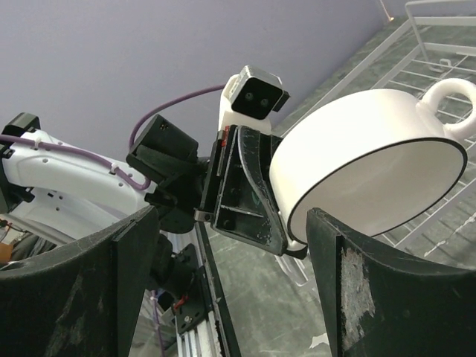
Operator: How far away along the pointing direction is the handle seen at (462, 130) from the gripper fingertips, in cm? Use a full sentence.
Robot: The forward offset of the handle seen at (462, 130) from the gripper's fingertips along the tool axis is 3.5cm.
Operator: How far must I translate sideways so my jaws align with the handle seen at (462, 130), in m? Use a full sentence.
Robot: The sideways correction needed to align the end effector with the handle seen at (462, 130) is 0.119m right.
